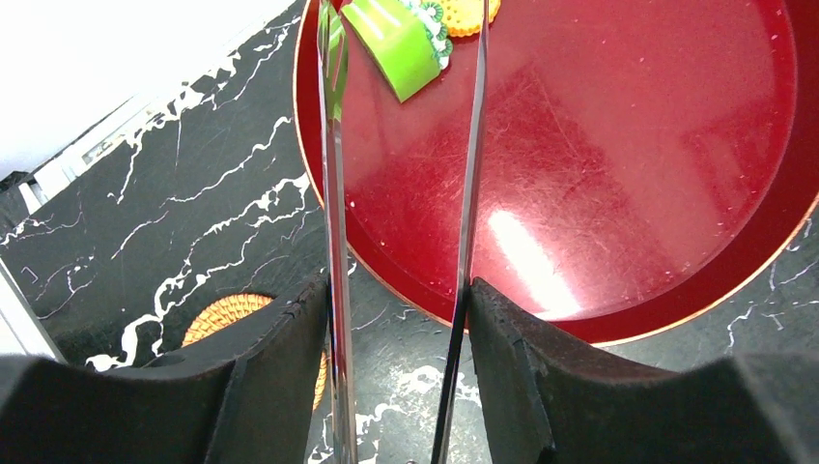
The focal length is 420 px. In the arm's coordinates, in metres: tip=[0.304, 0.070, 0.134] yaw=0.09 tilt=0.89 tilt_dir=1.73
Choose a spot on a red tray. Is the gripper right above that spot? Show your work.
Red tray: pixel (649, 179)
Where the gripper would land: (414, 265)
Gap right in the picture ~ 0.142 m
Gap up in the picture ~ 0.052 m
Picture right, in the arm's axes = (cos(yaw), sin(yaw)) = (cos(0.09), sin(0.09)) = (0.996, 0.090)
Picture up, in the arm's axes = (-sin(yaw), cos(yaw)) = (-0.090, 0.996)
Move = gap right * picture right + gap up * picture up = 0.142 * (0.996, 0.090) + 0.052 * (-0.090, 0.996) = (0.137, 0.065) m
New position = tip + move = (0.304, 0.070) + (0.137, 0.065) = (0.441, 0.135) m
Distance to move = sqrt(0.137**2 + 0.065**2) = 0.152 m
Lined up (within 0.02 m)? 0.152 >= 0.02, so no
